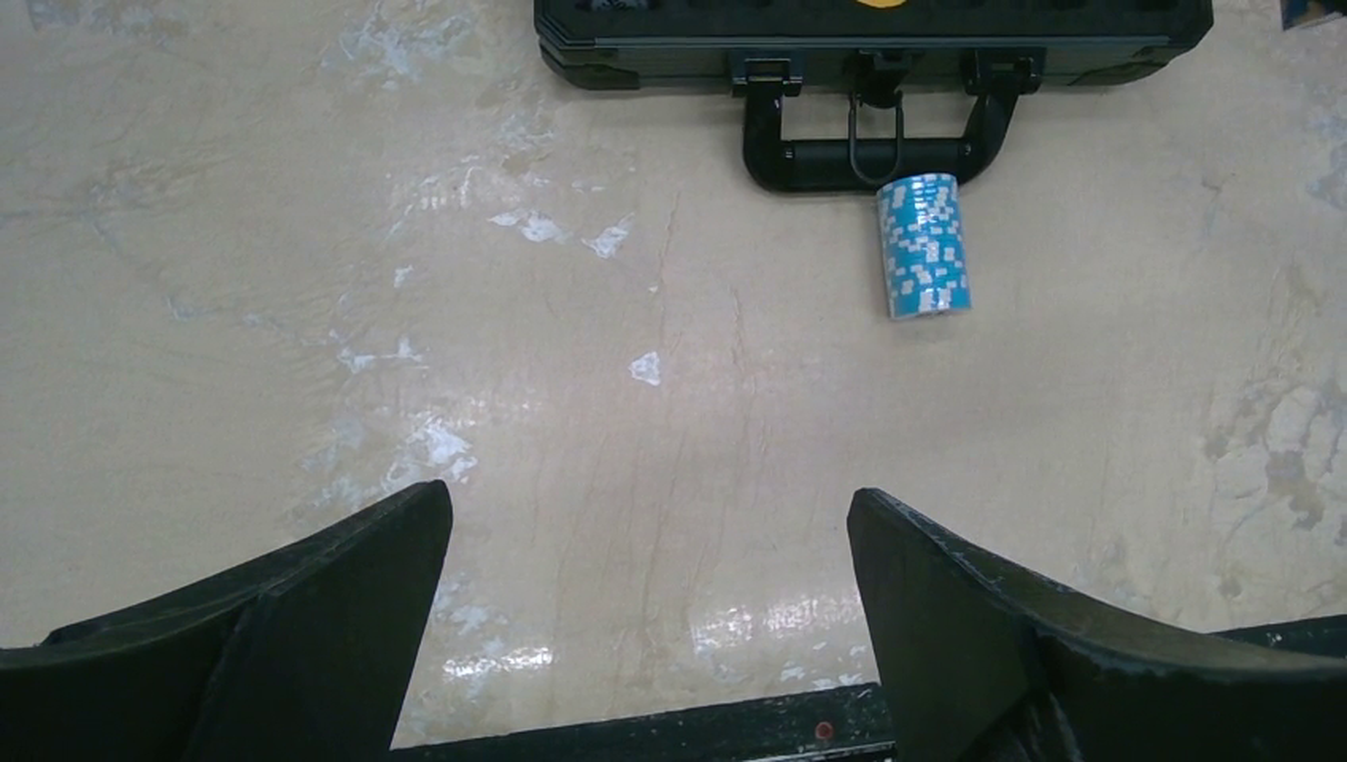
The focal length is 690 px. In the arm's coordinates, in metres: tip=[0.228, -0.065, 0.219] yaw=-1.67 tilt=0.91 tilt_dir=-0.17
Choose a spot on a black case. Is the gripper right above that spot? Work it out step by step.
Black case: at (760, 46)
Where the gripper would land: (631, 458)
Error right in the image ≈ 0.056 m
Error up in the image ≈ 0.194 m
Image right, in the arm's axes = (cos(yaw), sin(yaw)) = (cos(-1.67), sin(-1.67)) = (-0.099, -0.995)
Image up, in the arm's axes = (-sin(yaw), cos(yaw)) = (0.995, -0.099)
Move = error right × image right + error up × image up = 0.056 × (-0.099, -0.995) + 0.194 × (0.995, -0.099) = (0.187, -0.075) m
New position = tip + move = (0.228, -0.065) + (0.187, -0.075) = (0.415, -0.140) m
Distance to move = √(0.187² + (-0.075)²) = 0.201 m
Lined up (within 0.02 m)? 0.201 ≥ 0.02, so no
